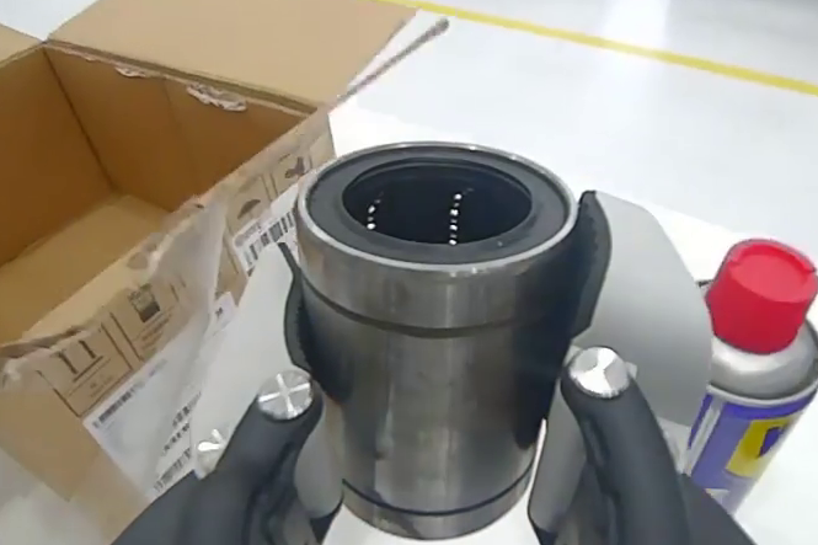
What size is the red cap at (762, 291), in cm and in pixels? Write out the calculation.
Actual size ≈ 4.1 cm
Edges: (735, 346), (786, 245)
Size in pixels = √((786 − 735)² + (346 − 245)²) = 113 px
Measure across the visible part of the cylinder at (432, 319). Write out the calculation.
Actual size ≈ 8.0 cm
Edges: (425, 537), (439, 144)
Size in pixels = √((439 − 425)² + (537 − 144)²) = 393 px
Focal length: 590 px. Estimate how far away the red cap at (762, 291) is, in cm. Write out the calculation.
Distance = focal length × actual size / size in pixels = 590 × 4.1 / 113 = 21.4 cm
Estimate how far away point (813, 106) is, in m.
1.928
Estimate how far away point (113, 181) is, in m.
0.566
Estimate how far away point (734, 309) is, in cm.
20.8
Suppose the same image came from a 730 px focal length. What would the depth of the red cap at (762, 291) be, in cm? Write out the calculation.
Distance = focal length × actual size / size in pixels = 730 × 4.1 / 113 = 26.5 cm
